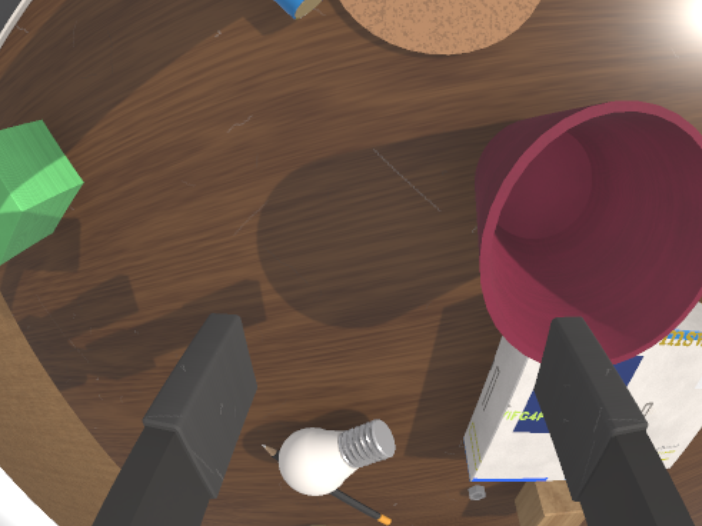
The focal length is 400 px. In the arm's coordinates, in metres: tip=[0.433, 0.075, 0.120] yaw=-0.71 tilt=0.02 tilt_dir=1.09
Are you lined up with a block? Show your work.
Block: at (16, 187)
Going straight down, the gripper lands at: (397, 217)
Gap right in the image ~ -0.192 m
Gap up in the image ~ 0.036 m
Image right, in the arm's axes = (cos(yaw), sin(yaw)) = (cos(-0.71), sin(-0.71)) = (0.758, -0.652)
Image up, in the arm's axes = (-sin(yaw), cos(yaw)) = (0.652, 0.758)
Move = gap right * image right + gap up * image up = -0.192 * (0.758, -0.652) + 0.036 * (0.652, 0.758) = (-0.122, 0.152) m
New position = tip + move = (0.433, 0.075) + (-0.122, 0.152) = (0.311, 0.227) m
Distance to move = sqrt((-0.122)**2 + 0.152**2) = 0.195 m
Lined up (within 0.02 m)? 0.195 >= 0.02, so no
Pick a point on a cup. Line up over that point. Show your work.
Cup: at (598, 225)
Going straight down, the gripper lands at: (397, 217)
Gap right in the image ~ 0.095 m
Gap up in the image ~ 0.005 m
Image right, in the arm's axes = (cos(yaw), sin(yaw)) = (cos(-0.71), sin(-0.71)) = (0.758, -0.652)
Image up, in the arm's axes = (-sin(yaw), cos(yaw)) = (0.652, 0.758)
Move = gap right * image right + gap up * image up = 0.095 * (0.758, -0.652) + 0.005 * (0.652, 0.758) = (0.075, -0.058) m
New position = tip + move = (0.433, 0.075) + (0.075, -0.058) = (0.508, 0.017) m
Distance to move = sqrt(0.075**2 + (-0.058)**2) = 0.095 m
Lined up before the move (within 0.02 m)? 0.095 >= 0.02, so no
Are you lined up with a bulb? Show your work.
Bulb: at (332, 455)
Going straight down, the gripper lands at: (397, 217)
Gap right in the image ~ -0.038 m
Gap up in the image ~ -0.137 m
Image right, in the arm's axes = (cos(yaw), sin(yaw)) = (cos(-0.71), sin(-0.71)) = (0.758, -0.652)
Image up, in the arm's axes = (-sin(yaw), cos(yaw)) = (0.652, 0.758)
Move = gap right * image right + gap up * image up = -0.038 * (0.758, -0.652) + (-0.137) * (0.652, 0.758) = (-0.118, -0.079) m
New position = tip + move = (0.433, 0.075) + (-0.118, -0.079) = (0.315, -0.004) m
Distance to move = sqrt((-0.118)**2 + (-0.079)**2) = 0.142 m
Lined up (within 0.02 m)? 0.142 >= 0.02, so no
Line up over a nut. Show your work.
Nut: at (476, 492)
Going straight down, the gripper lands at: (397, 217)
Gap right in the image ~ 0.064 m
Gap up in the image ~ -0.223 m
Image right, in the arm's axes = (cos(yaw), sin(yaw)) = (cos(-0.71), sin(-0.71)) = (0.758, -0.652)
Image up, in the arm's axes = (-sin(yaw), cos(yaw)) = (0.652, 0.758)
Move = gap right * image right + gap up * image up = 0.064 * (0.758, -0.652) + (-0.223) * (0.652, 0.758) = (-0.097, -0.211) m
New position = tip + move = (0.433, 0.075) + (-0.097, -0.211) = (0.336, -0.136) m
Distance to move = sqrt((-0.097)**2 + (-0.211)**2) = 0.232 m
Lined up before the move (within 0.02 m)? 0.232 >= 0.02, so no
